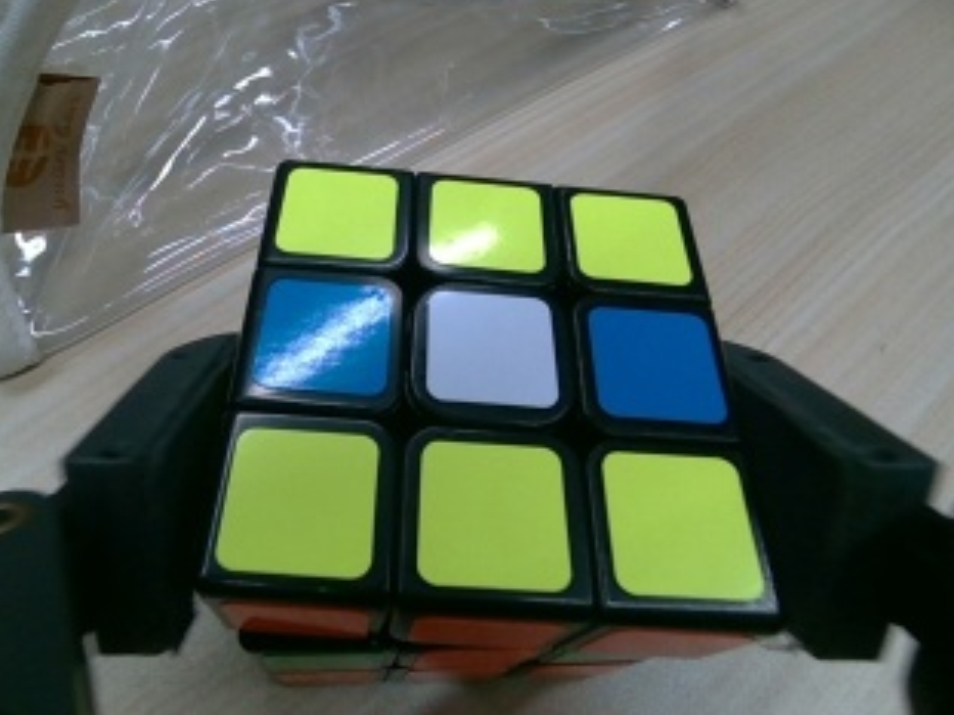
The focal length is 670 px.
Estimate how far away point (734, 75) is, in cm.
20.5
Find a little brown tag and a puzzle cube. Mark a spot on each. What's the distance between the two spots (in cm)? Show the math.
Little brown tag: pixel (41, 179), depth ≈ 13.0 cm
Puzzle cube: pixel (486, 514), depth ≈ 6.0 cm
Offset across the image ≈ 9.2 cm
Depth offset = 13.0 - 6.0 = 7.0 cm
Distance = √(offset across the image² + depth offset²) = √(9.2² + 7.0²) = 11.6 cm
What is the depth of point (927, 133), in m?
0.20
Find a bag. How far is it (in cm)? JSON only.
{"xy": [256, 72], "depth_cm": 18.6}
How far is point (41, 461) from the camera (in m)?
0.12
